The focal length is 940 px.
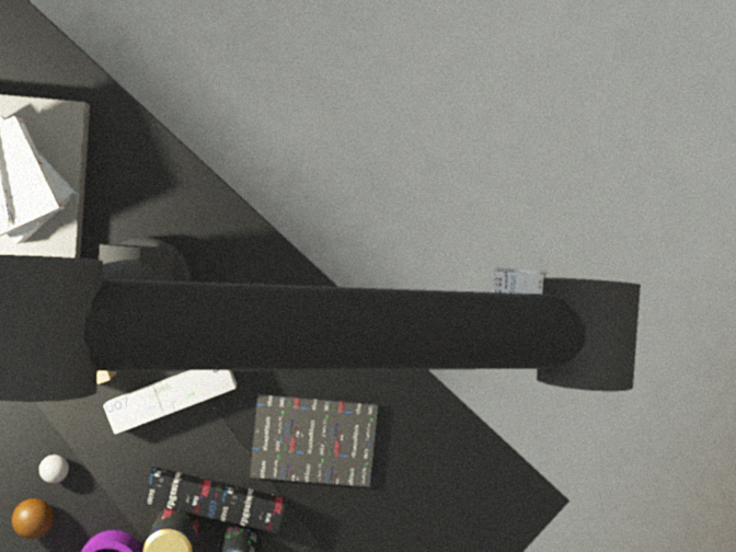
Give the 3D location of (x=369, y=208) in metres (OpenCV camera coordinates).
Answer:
(0.004, -0.153, 2.133)

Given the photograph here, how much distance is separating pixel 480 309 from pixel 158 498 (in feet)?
2.235

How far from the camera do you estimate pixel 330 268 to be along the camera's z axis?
213.2cm

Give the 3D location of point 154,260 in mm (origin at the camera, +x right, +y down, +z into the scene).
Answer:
(-281, -21, 1235)

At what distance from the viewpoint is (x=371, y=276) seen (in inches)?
84.29

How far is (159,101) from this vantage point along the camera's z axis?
81.87 inches

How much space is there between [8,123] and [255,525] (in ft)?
2.177

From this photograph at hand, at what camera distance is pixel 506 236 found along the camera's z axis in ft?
7.101

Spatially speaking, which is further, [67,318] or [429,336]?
[429,336]

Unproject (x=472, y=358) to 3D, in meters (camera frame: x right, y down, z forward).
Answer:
(0.100, 0.079, 0.899)

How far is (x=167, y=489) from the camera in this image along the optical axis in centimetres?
135.8

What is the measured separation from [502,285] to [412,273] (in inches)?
35.32

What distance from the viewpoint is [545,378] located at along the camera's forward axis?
3.189 feet

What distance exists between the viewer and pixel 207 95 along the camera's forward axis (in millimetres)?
2088

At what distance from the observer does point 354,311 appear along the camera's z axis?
84.2 cm

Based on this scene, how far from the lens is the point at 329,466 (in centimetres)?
140.6

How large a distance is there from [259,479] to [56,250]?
0.449m

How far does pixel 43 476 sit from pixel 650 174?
149.9 cm

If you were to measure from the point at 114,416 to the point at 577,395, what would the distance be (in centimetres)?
120.9
